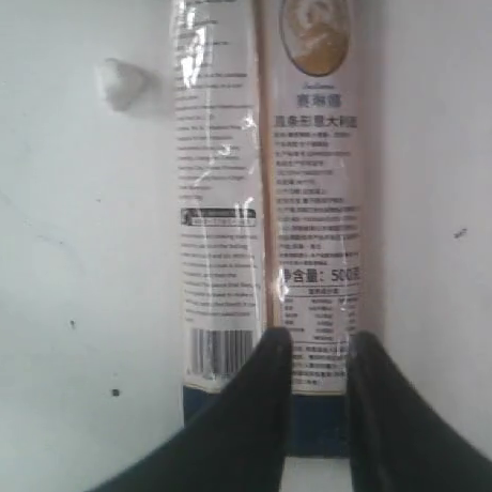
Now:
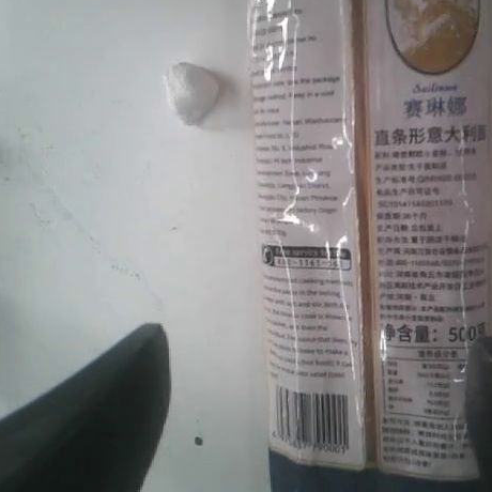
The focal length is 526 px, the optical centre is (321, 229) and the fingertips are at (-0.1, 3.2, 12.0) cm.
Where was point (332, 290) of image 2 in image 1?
[240, 243]
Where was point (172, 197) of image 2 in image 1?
[97, 172]
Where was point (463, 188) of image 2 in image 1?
[341, 162]
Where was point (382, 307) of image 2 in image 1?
[281, 255]
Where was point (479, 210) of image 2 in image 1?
[353, 180]
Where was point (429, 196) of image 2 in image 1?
[316, 167]
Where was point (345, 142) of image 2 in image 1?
[251, 124]
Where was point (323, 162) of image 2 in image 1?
[233, 139]
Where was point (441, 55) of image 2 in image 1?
[322, 62]
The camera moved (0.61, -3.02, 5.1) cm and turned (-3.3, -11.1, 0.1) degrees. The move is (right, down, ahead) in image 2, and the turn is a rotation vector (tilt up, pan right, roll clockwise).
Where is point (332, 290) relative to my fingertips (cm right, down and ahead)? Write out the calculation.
Same point in image 1: (240, 243)
Lens distortion: small
Corrected for the turn = (240, 243) rotated by (3.3, 11.1, -0.1) degrees = (343, 213)
Parallax in y = 213 − 290 = -77 px
Pixels from centre = 213 − 229 = -16 px
Depth = (focal length × move down − pixels from centre × move ahead) ÷ parallax = (526 × (-3.02) − (-16) × 5.1) ÷ (-77) = (-1588.52 − (-81.6)) ÷ (-77) = -1506.92 ÷ (-77) = 19.6 cm
Right of the camera = (x − centre x) × depth ÷ focal length = (332 − 321) × 19.6 ÷ 526 = 0.4 cm
Down from the camera = (y − centre y) × depth ÷ focal length = (290 − 229) × 19.6 ÷ 526 = 2.3 cm
From the fingertips = (right, down, depth) − fingertips = (0.4, 2.3, 19.6) − (-0.1, 3.2, 12.0) = (0.5, -0.9, 7.6) cm
Between the fingers? no
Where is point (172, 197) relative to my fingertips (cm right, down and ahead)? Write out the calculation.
Same point in image 1: (97, 172)
Lens distortion: small
Corrected for the turn = (97, 172) rotated by (3.3, 11.1, -0.1) degrees = (208, 146)
Parallax in y = 146 − 197 = -51 px
Pixels from centre = 146 − 229 = -83 px
Depth = (focal length × move down − pixels from centre × move ahead) ÷ parallax = (526 × (-3.02) − (-83) × 5.1) ÷ (-51) = (-1588.52 − (-423.3)) ÷ (-51) = -1165.22 ÷ (-51) = 22.8 cm
Right of the camera = (x − centre x) × depth ÷ focal length = (172 − 321) × 22.8 ÷ 526 = -6.5 cm
Down from the camera = (y − centre y) × depth ÷ focal length = (197 − 229) × 22.8 ÷ 526 = -1.4 cm
From the fingertips = (right, down, depth) − fingertips = (-6.5, -1.4, 22.8) − (-0.1, 3.2, 12.0) = (-6.4, -4.6, 10.8) cm
Between the fingers? no
